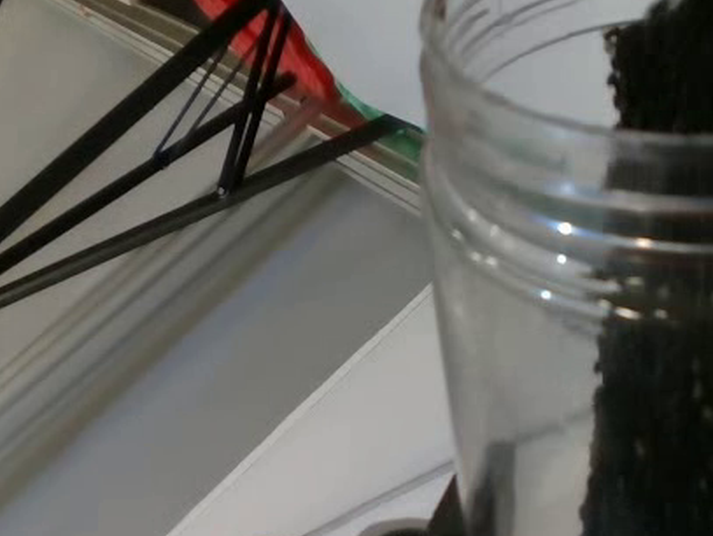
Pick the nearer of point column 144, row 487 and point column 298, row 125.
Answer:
Point column 144, row 487.
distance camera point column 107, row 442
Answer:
Approximately 1084 millimeters.
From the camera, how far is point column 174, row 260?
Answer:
Approximately 1132 millimeters.
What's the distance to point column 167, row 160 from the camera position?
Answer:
Approximately 1049 millimeters.
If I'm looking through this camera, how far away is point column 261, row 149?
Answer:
Approximately 1151 millimeters.
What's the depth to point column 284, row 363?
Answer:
Approximately 994 millimeters.
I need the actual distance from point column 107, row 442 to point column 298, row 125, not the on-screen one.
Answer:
Approximately 384 millimeters.
